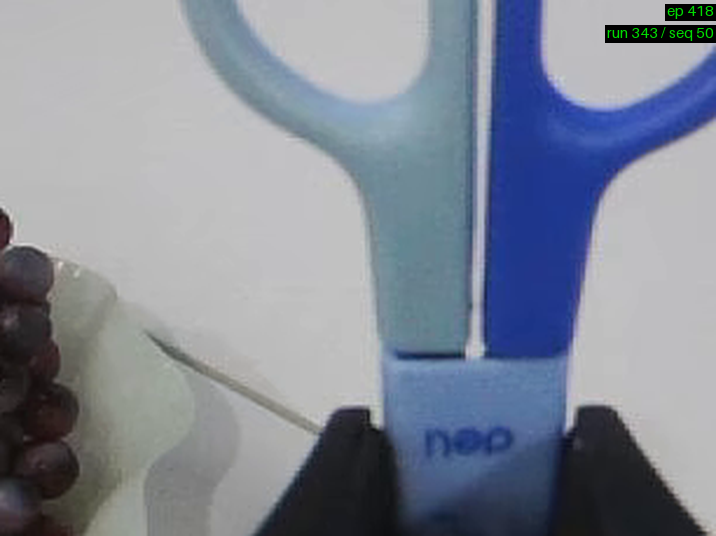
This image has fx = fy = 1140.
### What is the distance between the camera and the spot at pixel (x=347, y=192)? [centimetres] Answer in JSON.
{"result_cm": 55.2}

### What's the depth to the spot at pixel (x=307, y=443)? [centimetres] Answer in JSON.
{"result_cm": 43.3}

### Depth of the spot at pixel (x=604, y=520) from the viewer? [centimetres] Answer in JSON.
{"result_cm": 9.2}

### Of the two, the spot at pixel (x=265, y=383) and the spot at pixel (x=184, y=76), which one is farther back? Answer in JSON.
{"result": "spot at pixel (x=184, y=76)"}

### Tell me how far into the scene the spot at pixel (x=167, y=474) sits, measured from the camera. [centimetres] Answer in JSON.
{"result_cm": 42.3}

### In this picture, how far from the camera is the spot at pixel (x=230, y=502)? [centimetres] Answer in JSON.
{"result_cm": 41.3}

